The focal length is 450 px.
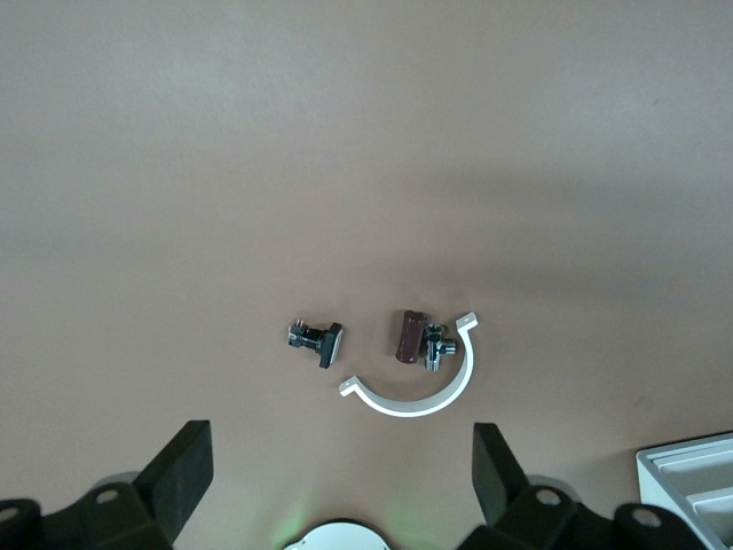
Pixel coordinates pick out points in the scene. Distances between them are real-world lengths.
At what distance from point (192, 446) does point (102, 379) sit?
22.17 inches

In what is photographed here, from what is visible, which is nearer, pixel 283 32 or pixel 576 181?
pixel 283 32

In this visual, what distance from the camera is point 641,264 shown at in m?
0.53

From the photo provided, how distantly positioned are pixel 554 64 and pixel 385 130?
189mm

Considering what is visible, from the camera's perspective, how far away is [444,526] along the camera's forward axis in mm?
677

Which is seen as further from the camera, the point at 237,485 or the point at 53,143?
the point at 237,485

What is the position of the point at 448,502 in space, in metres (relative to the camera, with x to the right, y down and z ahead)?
(0.117, 0.333, 0.661)

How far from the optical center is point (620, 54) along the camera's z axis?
0.46 meters

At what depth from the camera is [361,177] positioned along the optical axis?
50.4 cm

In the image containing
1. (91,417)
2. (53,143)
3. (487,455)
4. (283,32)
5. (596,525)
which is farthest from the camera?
(91,417)

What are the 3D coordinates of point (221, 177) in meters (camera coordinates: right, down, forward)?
(-0.170, -0.118, 0.506)

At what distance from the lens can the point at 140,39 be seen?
460mm

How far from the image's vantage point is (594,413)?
60.5 centimetres

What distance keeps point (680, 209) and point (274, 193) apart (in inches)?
18.58

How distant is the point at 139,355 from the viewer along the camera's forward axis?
585mm

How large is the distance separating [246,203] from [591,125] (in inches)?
15.57

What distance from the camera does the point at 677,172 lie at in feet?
1.63

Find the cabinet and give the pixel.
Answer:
(694, 486)
